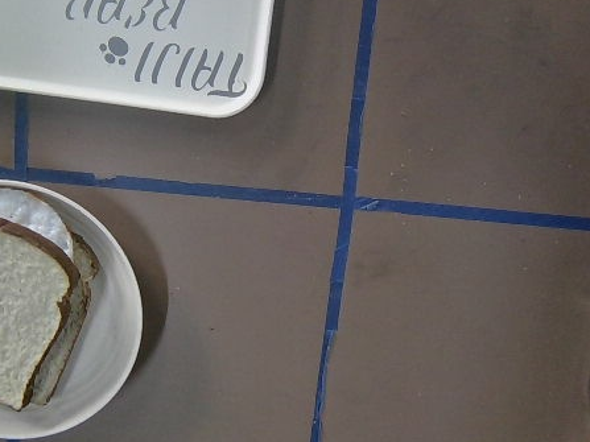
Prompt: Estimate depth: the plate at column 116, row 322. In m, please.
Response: approx. 0.461 m

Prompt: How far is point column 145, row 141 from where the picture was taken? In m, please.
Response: approx. 0.450 m

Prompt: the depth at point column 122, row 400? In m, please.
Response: approx. 0.481 m

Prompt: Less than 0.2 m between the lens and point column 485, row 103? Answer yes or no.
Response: no

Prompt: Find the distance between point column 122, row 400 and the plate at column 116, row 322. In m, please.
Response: approx. 0.069 m

